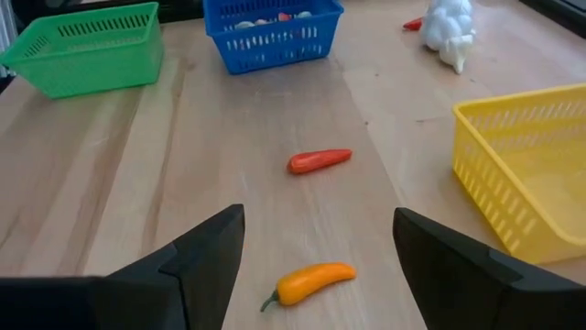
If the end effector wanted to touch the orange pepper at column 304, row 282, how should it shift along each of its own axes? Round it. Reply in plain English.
About 0 centimetres to the left, 7 centimetres down and 5 centimetres forward.
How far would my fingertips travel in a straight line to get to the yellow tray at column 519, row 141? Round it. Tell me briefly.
Around 21 centimetres to the yellow tray.
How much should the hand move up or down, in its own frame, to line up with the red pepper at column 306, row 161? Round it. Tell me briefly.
Move 3 centimetres down.
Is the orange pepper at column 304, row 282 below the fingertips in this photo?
Yes.
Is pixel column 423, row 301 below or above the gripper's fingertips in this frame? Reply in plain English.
Pixel column 423, row 301 appears below the gripper's fingertips in the frame.
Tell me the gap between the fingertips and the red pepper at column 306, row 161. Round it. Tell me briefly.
It measures 14 centimetres.
